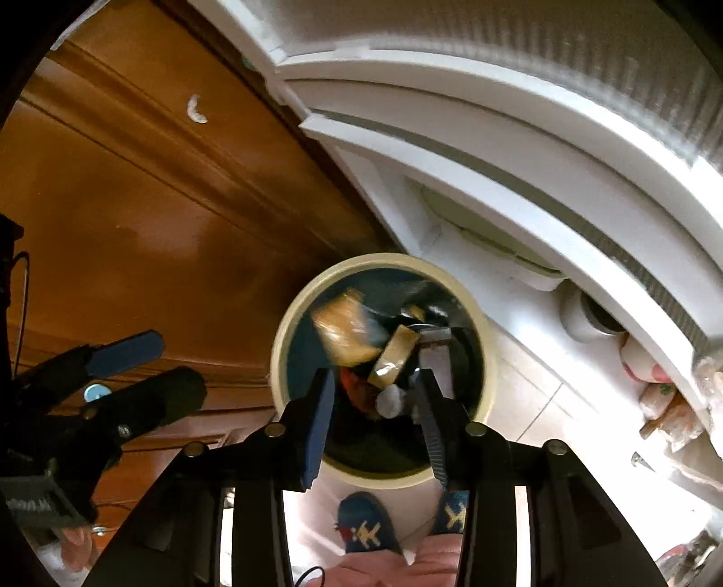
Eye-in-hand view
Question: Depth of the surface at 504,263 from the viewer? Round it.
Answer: About 26 centimeters.

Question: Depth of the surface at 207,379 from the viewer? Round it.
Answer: About 32 centimeters.

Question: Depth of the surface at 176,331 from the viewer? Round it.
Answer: About 24 centimeters.

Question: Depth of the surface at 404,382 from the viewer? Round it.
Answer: About 44 centimeters.

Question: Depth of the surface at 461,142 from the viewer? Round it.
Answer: About 8 centimeters.

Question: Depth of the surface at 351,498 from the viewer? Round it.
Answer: About 44 centimeters.

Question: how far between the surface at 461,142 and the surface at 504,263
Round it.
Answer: About 20 centimeters.

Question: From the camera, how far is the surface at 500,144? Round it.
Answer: About 7 centimeters.

